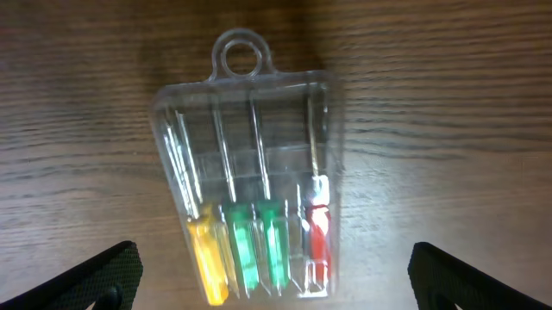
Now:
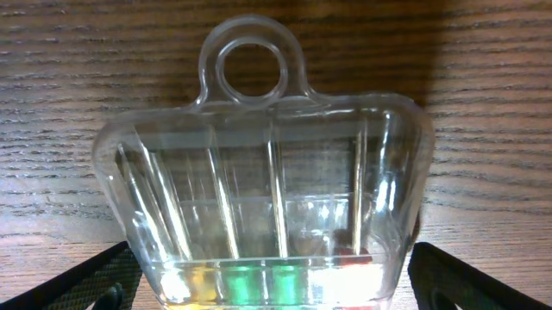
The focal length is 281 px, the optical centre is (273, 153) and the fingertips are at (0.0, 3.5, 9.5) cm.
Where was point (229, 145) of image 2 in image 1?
[229, 111]
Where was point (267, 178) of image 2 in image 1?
[253, 135]
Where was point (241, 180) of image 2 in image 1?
[236, 138]
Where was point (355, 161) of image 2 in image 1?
[308, 122]
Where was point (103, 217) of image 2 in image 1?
[138, 173]
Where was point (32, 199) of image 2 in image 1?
[90, 159]
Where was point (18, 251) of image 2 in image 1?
[72, 205]
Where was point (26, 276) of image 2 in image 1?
[74, 228]
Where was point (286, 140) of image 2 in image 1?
[263, 105]
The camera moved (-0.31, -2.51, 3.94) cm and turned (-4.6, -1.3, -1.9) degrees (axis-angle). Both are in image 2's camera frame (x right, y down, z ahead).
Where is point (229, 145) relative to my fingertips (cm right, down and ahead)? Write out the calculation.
Same point in image 1: (229, 111)
Lens distortion: small
With the camera's turn undone = (229, 111) rotated by (4.6, 1.3, 1.9) degrees = (237, 86)
Disparity in y = 86 - 145 = -59 px
Pixels from centre = 86 - 153 = -67 px
Depth = (focal length * move down - pixels from centre * move ahead) / disparity = (281 * (-2.51) - (-67) * 3.94) / (-59) = (-705.31 - (-263.98)) / (-59) = -441.33 / (-59) = 7.5 cm
Right of the camera = (x - centre x) * depth / focal length = (229 - 273) * 7.5 / 281 = -1.2 cm
Down from the camera = (y - centre y) * depth / focal length = (145 - 153) * 7.5 / 281 = -0.2 cm
Offset = (right, down, depth) - fingertips = (-1.2, -0.2, 7.5) - (0.0, 3.5, 9.5) = (-1.2, -3.7, -2.0) cm
Would closing now pinch that exact spot? no
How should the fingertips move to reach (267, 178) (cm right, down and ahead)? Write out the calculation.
Same point in image 1: (253, 135)
Lens distortion: small
With the camera's turn undone = (253, 135) rotated by (4.6, 1.3, 1.9) degrees = (260, 112)
Disparity in y = 112 - 178 = -66 px
Pixels from centre = 112 - 153 = -41 px
Depth = (focal length * move down - pixels from centre * move ahead) / disparity = (281 * (-2.51) - (-41) * 3.94) / (-66) = (-705.31 - (-161.54)) / (-66) = -543.77 / (-66) = 8.2 cm
Right of the camera = (x - centre x) * depth / focal length = (267 - 273) * 8.2 / 281 = -0.2 cm
Down from the camera = (y - centre y) * depth / focal length = (178 - 153) * 8.2 / 281 = 0.7 cm
Offset = (right, down, depth) - fingertips = (-0.2, 0.7, 8.2) - (0.0, 3.5, 9.5) = (-0.2, -2.8, -1.3) cm
Would closing now pinch that exact spot? no
